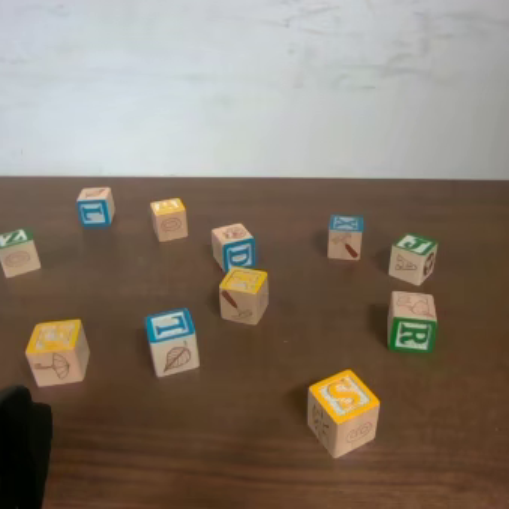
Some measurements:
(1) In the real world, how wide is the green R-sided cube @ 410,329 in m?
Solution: 0.032 m
